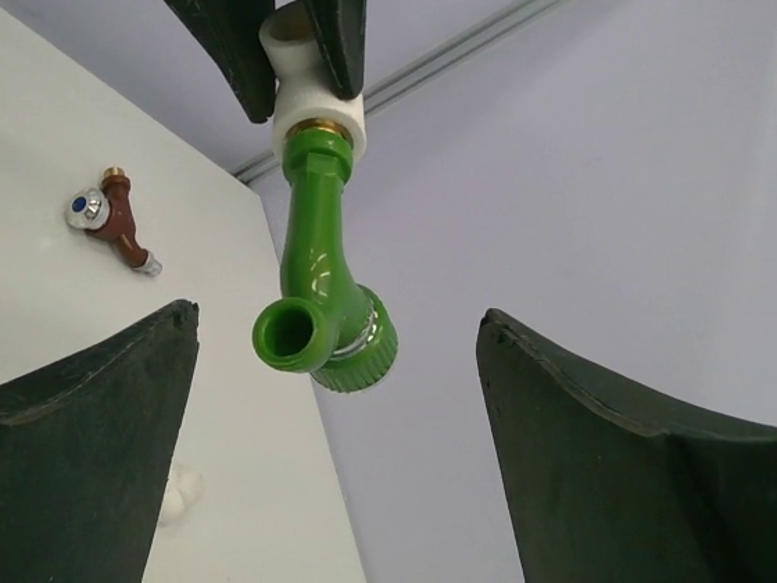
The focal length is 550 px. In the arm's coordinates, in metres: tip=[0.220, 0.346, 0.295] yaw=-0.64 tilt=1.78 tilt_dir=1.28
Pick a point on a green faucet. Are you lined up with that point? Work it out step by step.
Green faucet: at (328, 329)
Spot straight below the gripper: (311, 326)
Offset right in the picture ≈ 0.003 m
Offset up in the picture ≈ 0.000 m
Picture right, in the arm's axes = (cos(yaw), sin(yaw)) = (cos(-0.64), sin(-0.64)) = (0.802, -0.597)
Picture up, in the arm's axes = (-sin(yaw), cos(yaw)) = (0.597, 0.802)
Move = offset right * picture right + offset up * picture up = 0.003 * (0.802, -0.597) + 0.000 * (0.597, 0.802) = (0.002, -0.002) m
New position = tip + move = (0.220, 0.346) + (0.002, -0.002) = (0.222, 0.344) m
Distance to move = sqrt(0.002^2 + (-0.002)^2) = 0.003 m
Lined up (within 0.02 m)? 0.003 < 0.02, so yes
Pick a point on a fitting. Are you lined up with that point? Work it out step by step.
Fitting: at (96, 211)
Spot straight below the gripper: (311, 326)
Offset right in the picture ≈ -0.028 m
Offset up in the picture ≈ 0.308 m
Picture right, in the arm's axes = (cos(yaw), sin(yaw)) = (cos(-0.64), sin(-0.64)) = (0.802, -0.597)
Picture up, in the arm's axes = (-sin(yaw), cos(yaw)) = (0.597, 0.802)
Move = offset right * picture right + offset up * picture up = -0.028 * (0.802, -0.597) + 0.308 * (0.597, 0.802) = (0.161, 0.264) m
New position = tip + move = (0.220, 0.346) + (0.161, 0.264) = (0.381, 0.610) m
Distance to move = sqrt(0.161^2 + 0.264^2) = 0.309 m
Lined up (within 0.02 m)? 0.309 >= 0.02, so no
